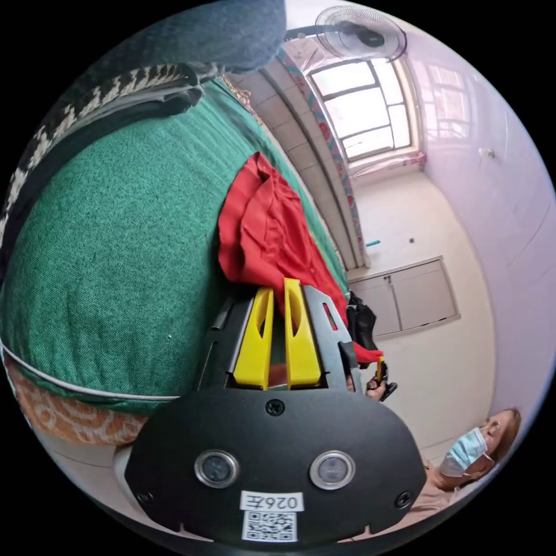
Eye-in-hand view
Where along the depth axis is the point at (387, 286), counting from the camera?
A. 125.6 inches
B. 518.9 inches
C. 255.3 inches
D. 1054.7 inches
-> A.
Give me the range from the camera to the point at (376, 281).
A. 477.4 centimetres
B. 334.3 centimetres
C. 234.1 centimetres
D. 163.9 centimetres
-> B.
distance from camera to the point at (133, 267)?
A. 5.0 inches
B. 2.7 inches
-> A.
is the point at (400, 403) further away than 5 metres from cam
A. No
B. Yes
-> A.
